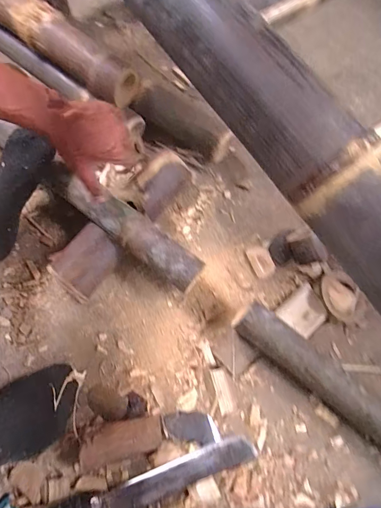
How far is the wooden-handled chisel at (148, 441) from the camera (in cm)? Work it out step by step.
Edges: (78, 454), (214, 423)
Real size ≈ 19.3 cm
Apparent size = √((214 - 78)² + (454 - 423)²) = 139 px
Focal length ≈ 360 px
Distance = focal length × real size / apparent size = 360 × 19.3 / 139 = 50.0 cm
